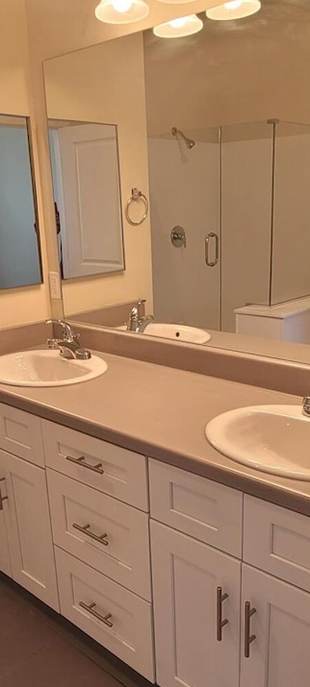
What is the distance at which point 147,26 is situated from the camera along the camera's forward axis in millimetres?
1810

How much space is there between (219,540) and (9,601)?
1.21 meters

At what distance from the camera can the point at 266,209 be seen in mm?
1663

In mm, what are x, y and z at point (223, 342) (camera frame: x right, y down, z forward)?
(217, 3, 1784)

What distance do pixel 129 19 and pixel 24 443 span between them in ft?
4.47

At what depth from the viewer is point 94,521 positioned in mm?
1554

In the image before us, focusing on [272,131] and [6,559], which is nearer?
[272,131]

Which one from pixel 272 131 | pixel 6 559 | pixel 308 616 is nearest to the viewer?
pixel 308 616

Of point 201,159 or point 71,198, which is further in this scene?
point 71,198

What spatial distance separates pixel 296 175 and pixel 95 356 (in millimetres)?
963

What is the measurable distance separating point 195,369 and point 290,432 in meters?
0.50

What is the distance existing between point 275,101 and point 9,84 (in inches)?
43.8

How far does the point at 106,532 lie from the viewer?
1525mm

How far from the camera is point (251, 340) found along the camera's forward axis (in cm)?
172

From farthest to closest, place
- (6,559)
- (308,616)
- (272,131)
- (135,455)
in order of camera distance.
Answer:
1. (6,559)
2. (272,131)
3. (135,455)
4. (308,616)

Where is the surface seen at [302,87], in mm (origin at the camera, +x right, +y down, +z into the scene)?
(387, -665, 1521)

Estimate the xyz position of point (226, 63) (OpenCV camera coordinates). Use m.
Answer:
(0.20, -0.79, 1.66)

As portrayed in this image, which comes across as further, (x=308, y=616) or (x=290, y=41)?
(x=290, y=41)

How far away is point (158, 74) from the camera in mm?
1847

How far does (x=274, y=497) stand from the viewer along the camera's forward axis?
3.54 feet

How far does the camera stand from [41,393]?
5.56ft

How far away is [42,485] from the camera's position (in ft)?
5.65

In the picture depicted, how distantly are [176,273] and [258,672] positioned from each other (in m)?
1.21
